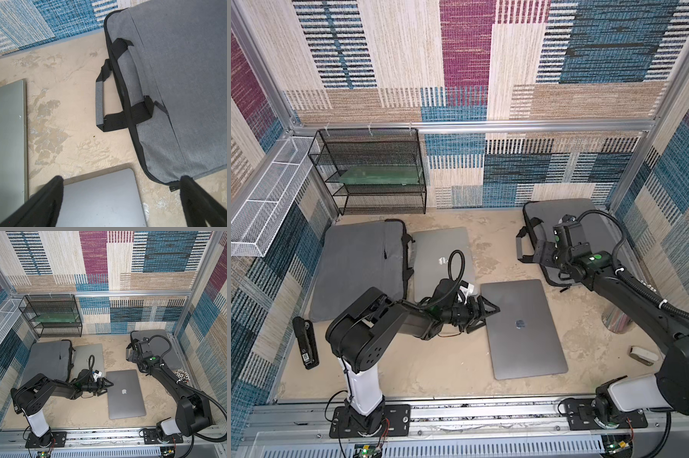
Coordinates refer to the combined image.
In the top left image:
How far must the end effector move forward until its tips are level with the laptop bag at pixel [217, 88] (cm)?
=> Roughly 18 cm.
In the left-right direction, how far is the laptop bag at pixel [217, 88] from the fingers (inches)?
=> Best guess: 7 in to the right.
